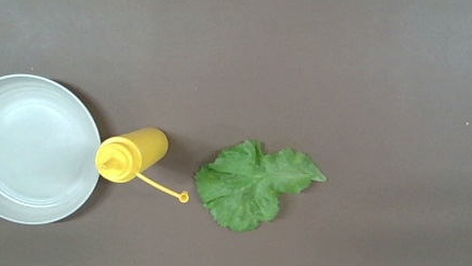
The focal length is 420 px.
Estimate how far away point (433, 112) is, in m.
0.554
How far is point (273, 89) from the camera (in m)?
0.555
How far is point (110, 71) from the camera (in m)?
0.556
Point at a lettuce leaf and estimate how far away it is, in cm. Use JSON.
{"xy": [254, 183], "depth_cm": 55.9}
